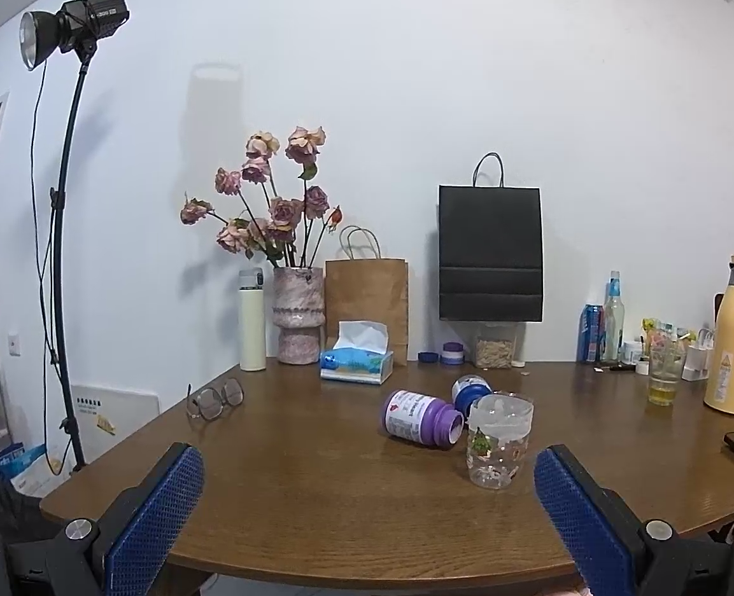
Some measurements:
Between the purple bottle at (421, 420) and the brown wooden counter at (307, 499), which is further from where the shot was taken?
The purple bottle.
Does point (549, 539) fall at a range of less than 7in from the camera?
No.
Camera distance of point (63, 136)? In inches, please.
Roughly 41.1in.
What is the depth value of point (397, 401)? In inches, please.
Roughly 19.7in.
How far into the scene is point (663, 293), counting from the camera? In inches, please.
Roughly 38.7in.
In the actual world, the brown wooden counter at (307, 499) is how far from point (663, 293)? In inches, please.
Roughly 47.2in.
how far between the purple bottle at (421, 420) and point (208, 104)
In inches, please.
Roughly 42.4in.
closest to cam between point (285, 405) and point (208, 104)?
Point (285, 405).
